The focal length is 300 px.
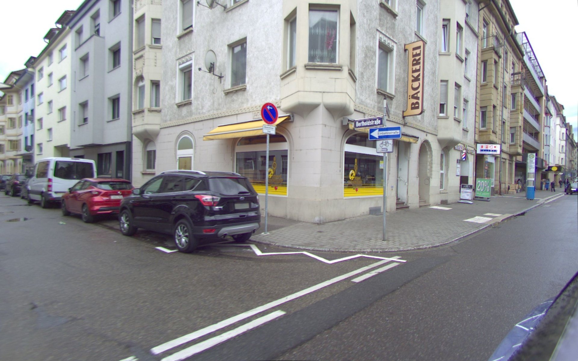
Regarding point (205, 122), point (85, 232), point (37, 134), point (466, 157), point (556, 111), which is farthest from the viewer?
point (556, 111)

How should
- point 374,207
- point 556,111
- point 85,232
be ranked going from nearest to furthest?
point 85,232, point 374,207, point 556,111

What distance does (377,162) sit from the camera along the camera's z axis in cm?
1255

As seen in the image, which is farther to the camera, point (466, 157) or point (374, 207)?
point (466, 157)

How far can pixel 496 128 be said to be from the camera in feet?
73.9

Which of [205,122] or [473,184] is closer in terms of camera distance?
[205,122]

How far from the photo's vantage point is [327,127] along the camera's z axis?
367 inches

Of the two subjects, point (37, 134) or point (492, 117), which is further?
point (37, 134)

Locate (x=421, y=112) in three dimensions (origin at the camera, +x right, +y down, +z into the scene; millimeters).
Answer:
(5681, -2614, 12484)

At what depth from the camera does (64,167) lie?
13707mm

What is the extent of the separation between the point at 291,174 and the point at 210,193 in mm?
4335

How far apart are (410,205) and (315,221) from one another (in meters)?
6.30

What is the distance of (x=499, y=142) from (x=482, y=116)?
7.95 feet

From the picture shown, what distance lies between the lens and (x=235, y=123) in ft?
38.1

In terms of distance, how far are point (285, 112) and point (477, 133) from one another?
17279mm

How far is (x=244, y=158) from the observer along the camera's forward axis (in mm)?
12355

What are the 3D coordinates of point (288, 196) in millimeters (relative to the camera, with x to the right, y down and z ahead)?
(101, 638, 10073)

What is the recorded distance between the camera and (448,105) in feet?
52.2

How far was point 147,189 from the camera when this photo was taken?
763 centimetres

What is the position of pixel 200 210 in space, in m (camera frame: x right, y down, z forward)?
(-1.68, 0.64, 5.96)

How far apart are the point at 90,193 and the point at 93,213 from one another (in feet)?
2.20

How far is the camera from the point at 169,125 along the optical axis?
15.2 metres

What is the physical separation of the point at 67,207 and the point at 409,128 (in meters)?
14.3
